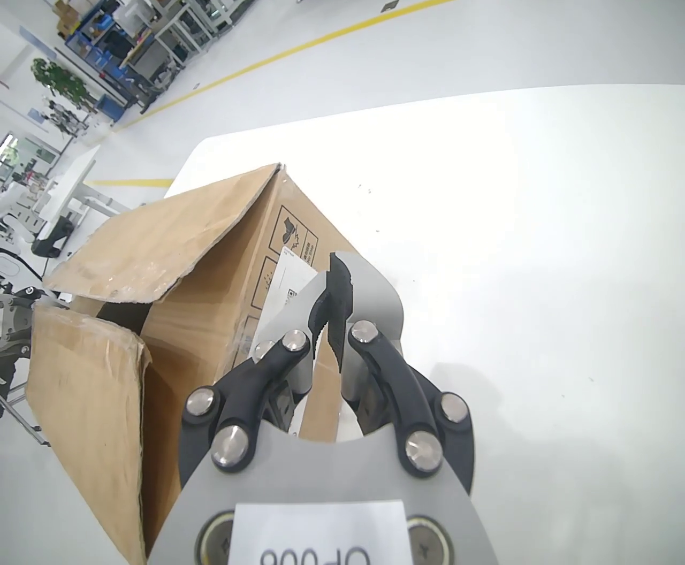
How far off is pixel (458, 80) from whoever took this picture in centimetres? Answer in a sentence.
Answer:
Seen from the camera, pixel (458, 80) lies at a depth of 116.2 centimeters.
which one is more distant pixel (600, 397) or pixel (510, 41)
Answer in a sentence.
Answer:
Measured from the camera, the farther of pixel (600, 397) and pixel (510, 41) is pixel (510, 41).
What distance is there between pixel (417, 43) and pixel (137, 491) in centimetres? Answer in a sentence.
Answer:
Taking depth into account, pixel (417, 43) and pixel (137, 491) are 203.9 centimeters apart.
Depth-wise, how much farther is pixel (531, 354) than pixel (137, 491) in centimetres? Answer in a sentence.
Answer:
Compared with pixel (137, 491), pixel (531, 354) is farther from the lens by 7.4 centimeters.
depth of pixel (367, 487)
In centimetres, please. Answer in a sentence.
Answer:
Looking through the camera, pixel (367, 487) is about 5.0 centimeters away.
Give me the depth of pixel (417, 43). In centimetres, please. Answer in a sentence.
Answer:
The distance from the camera to pixel (417, 43) comes out to 142.1 centimeters.
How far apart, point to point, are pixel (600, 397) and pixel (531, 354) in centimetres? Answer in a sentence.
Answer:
The Euclidean distance from pixel (600, 397) to pixel (531, 354) measures 5.0 centimeters.
